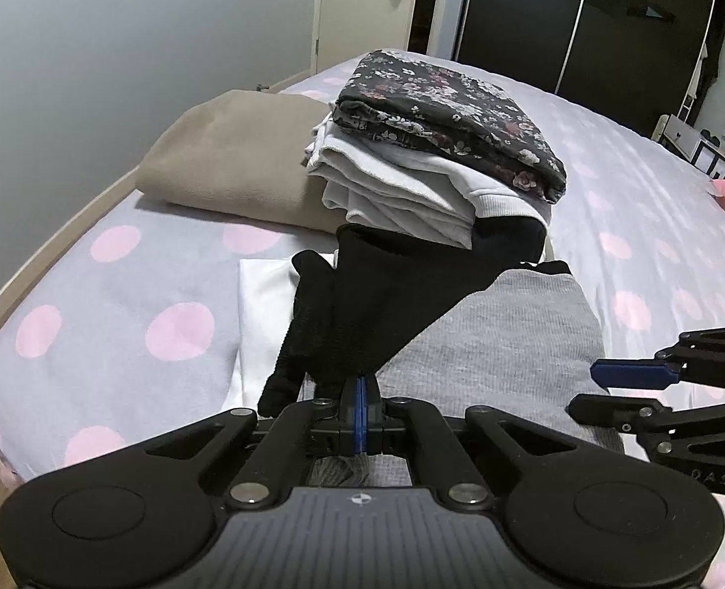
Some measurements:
From the viewpoint of this shot, is the point at 524,169 under 52 cm away? Answer yes or no. -> Yes.
Is the point at 298,118 less than 100 cm out from the lens? Answer yes or no. -> Yes.
Depth check: is the point at 395,244 in front of the point at 194,39 from the camera's point of view? Answer yes or no. -> Yes.
I need to know: is the point at 232,437 nearer the camera than the point at 152,511 is? Answer yes or no. -> No.
what is distance of the point at 624,223 to the camera -> Approximately 57 cm.
Please determine how far apart the point at 232,437 and the point at 524,169 are. -> Approximately 33 cm.
Could you tell me how far apart the point at 624,223 and the point at 152,511 really are? -> Approximately 77 cm.
